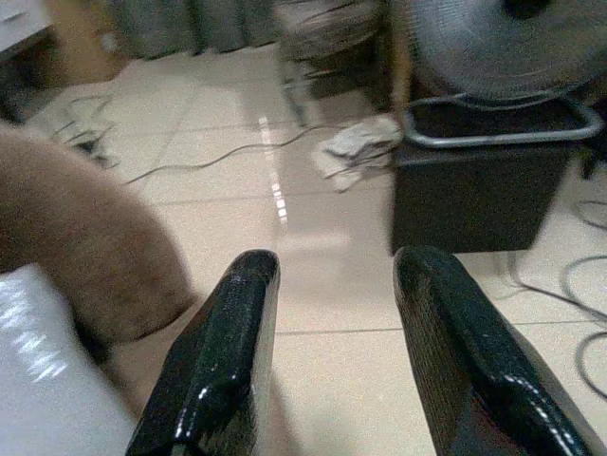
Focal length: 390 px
Estimate the camera's range to pixel column 78, row 201.
1. 21.8 cm 2. 46.4 cm
Answer: 2
I need to know which is nearer the camera, pixel column 119, row 248 or pixel column 530, row 286.
1. pixel column 119, row 248 2. pixel column 530, row 286
Answer: 1
I need to know if pixel column 249, row 340 is closer than 3 cm to the camera.
1. No 2. Yes
Answer: 1
How far away does pixel column 133, row 258 sit from the point where this was shot?
1. 100.3 cm 2. 70.5 cm 3. 49.5 cm 4. 142.9 cm
Answer: 3
